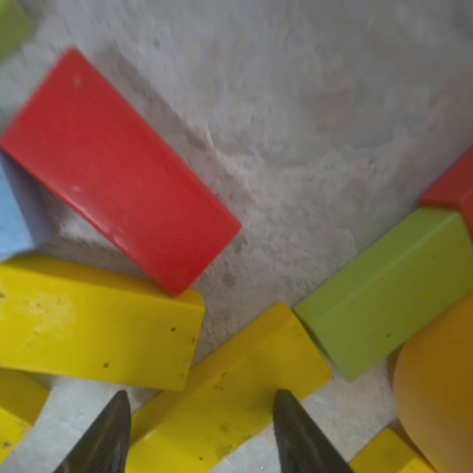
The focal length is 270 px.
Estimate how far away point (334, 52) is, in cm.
8.5
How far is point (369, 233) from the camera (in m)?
0.101
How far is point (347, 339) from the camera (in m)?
0.094
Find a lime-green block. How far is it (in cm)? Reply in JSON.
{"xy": [419, 270], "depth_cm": 9.0}
